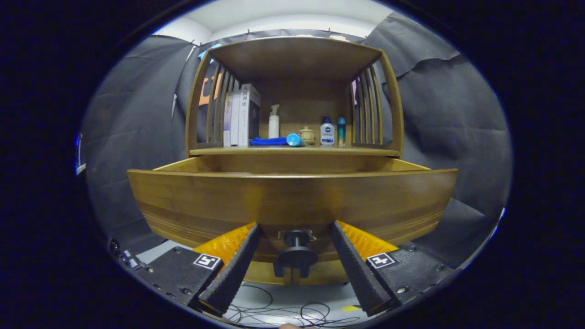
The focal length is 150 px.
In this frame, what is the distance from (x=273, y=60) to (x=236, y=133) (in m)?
0.344

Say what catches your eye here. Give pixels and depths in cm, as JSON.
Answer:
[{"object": "white-and-blue bottle", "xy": [327, 131], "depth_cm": 58.4}, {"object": "small ceramic jar", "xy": [307, 134], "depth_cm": 54.8}, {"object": "countertop stand books", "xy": [242, 116], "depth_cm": 45.3}, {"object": "blue cloth", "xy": [269, 141], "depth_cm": 49.1}, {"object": "shelf roof", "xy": [295, 57], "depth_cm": 37.5}, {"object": "white pump bottle", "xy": [273, 121], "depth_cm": 56.9}]

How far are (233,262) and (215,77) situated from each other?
54.7cm

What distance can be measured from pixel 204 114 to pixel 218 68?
0.606 m

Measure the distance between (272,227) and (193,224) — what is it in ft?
0.369

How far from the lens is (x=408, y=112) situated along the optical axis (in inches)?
28.27

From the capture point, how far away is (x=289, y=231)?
14.3cm

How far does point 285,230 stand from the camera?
146 mm

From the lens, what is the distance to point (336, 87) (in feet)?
1.882

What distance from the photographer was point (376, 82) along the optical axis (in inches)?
13.68

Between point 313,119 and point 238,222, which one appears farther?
point 313,119

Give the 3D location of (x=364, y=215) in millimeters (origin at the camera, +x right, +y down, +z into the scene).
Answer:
(77, 63, 145)

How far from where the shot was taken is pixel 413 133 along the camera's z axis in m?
0.733

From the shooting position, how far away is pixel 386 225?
0.152 metres

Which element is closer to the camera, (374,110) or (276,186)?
(276,186)

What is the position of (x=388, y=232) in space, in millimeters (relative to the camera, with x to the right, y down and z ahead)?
(129, 106, 156)

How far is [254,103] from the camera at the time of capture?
1.647 ft

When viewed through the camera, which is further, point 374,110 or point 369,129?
point 369,129
